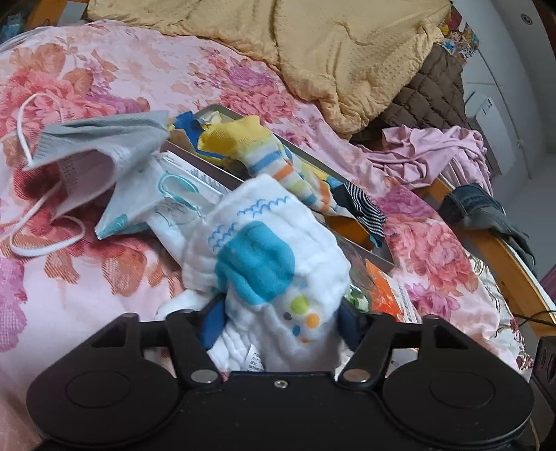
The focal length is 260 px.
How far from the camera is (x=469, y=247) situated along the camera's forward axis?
1.636 ft

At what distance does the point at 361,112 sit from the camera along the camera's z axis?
782 mm

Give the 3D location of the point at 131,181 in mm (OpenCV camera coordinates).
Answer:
(-86, -33, 128)

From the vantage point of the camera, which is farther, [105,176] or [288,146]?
[288,146]

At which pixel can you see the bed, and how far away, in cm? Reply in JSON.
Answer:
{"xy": [87, 278], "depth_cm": 10.1}

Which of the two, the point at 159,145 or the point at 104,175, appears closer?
the point at 104,175

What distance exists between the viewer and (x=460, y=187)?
0.524 m

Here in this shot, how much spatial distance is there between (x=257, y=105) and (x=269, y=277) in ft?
2.017

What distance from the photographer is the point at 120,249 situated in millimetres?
134

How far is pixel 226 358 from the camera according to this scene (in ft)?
0.395

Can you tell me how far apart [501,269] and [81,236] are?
0.684m

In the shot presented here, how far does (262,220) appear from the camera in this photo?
136 millimetres

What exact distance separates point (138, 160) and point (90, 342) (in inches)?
3.78

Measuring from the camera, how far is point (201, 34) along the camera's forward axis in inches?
22.96

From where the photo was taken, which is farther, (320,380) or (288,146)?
(288,146)

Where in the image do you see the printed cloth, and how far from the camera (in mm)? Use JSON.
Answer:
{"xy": [268, 274], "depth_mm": 124}

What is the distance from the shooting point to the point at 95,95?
22.2 cm

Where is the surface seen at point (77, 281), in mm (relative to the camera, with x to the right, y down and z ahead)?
(-98, 20, 96)

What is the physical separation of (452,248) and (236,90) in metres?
0.629
